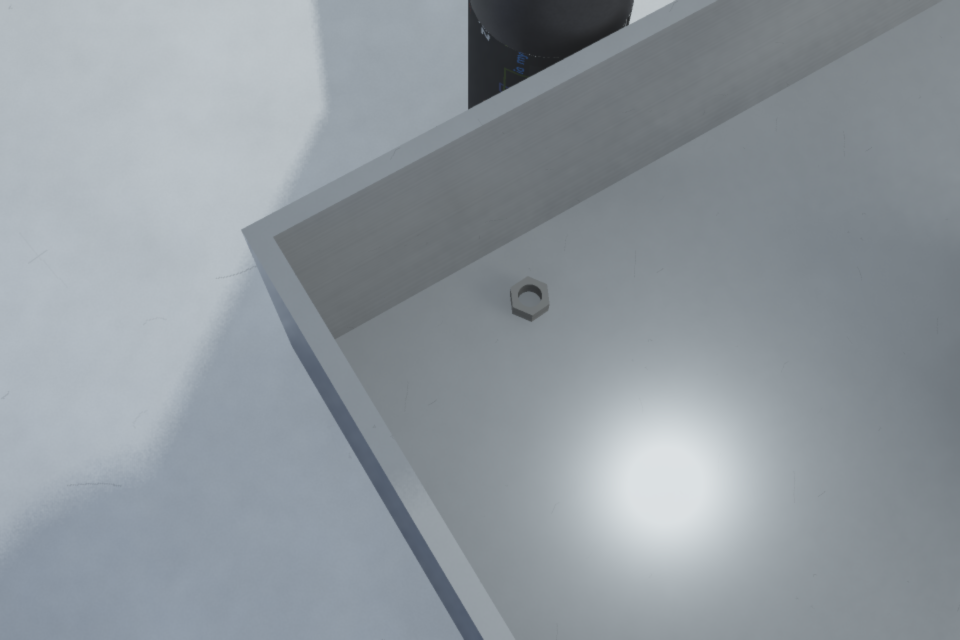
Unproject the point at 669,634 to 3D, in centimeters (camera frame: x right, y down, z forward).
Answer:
(7.5, 12.5, 45.6)

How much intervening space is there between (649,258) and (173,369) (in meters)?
0.215

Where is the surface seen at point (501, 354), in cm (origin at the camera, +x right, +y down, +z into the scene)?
(0.9, 1.5, 49.7)

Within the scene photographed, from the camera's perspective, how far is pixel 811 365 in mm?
496

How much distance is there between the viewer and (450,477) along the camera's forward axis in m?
0.477

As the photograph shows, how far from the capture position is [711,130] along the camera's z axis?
0.537 metres

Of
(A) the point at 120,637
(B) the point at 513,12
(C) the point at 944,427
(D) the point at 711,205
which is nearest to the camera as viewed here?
(B) the point at 513,12

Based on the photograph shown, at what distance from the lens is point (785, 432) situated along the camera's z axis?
486 millimetres

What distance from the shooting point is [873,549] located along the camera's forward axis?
0.469m

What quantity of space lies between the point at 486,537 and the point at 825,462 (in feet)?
0.479

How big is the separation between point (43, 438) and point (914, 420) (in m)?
0.370

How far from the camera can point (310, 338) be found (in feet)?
1.228

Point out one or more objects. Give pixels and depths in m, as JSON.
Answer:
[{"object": "nut", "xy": [529, 287], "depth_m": 0.503}]

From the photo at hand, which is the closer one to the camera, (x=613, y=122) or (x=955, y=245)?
(x=613, y=122)

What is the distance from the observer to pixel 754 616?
1.505 ft

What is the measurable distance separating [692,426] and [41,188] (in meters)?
0.313

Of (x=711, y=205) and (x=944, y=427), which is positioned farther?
(x=711, y=205)

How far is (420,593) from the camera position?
18.25 inches
